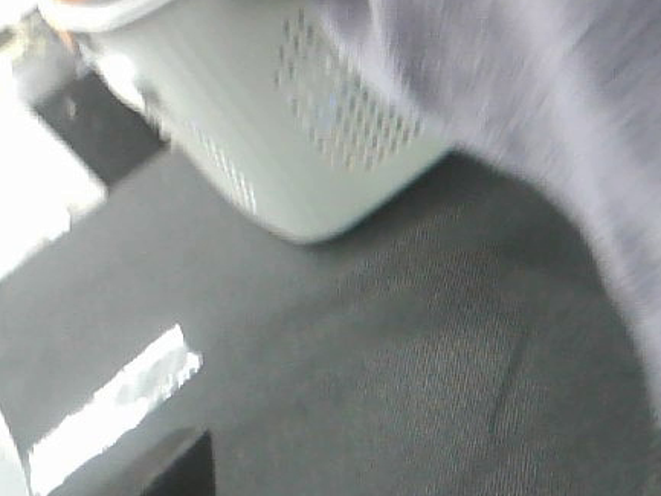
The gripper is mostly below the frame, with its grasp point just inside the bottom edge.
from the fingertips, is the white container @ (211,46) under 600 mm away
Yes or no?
Yes.
